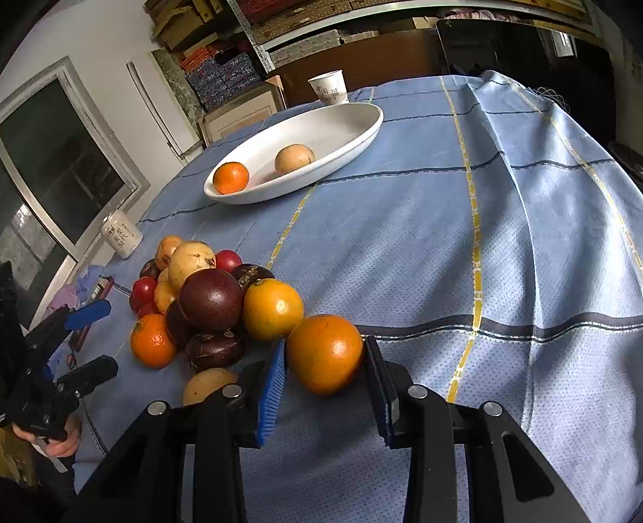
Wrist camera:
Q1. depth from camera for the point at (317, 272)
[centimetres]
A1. It's roughly 18.3 centimetres from the lens.

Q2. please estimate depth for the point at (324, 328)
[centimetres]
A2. About 11.0 centimetres from the camera.

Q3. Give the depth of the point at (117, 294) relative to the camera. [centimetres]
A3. It's about 31.7 centimetres away.

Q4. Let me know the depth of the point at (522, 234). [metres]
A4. Roughly 0.124 metres from the viewpoint.

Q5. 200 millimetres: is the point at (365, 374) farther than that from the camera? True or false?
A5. False

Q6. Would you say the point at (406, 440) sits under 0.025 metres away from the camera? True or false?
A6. False

